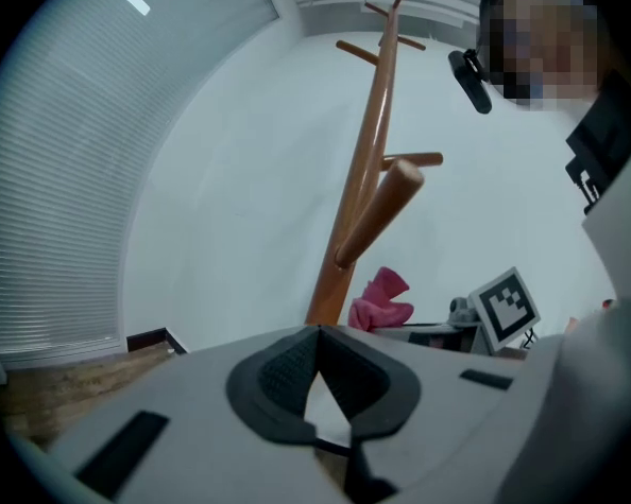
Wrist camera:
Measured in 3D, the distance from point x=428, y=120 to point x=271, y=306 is 92 cm.
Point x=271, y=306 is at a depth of 52 cm.
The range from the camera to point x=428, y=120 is 44 cm.
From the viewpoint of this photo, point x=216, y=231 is 55 cm away.
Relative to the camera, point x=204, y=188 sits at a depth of 57 cm.
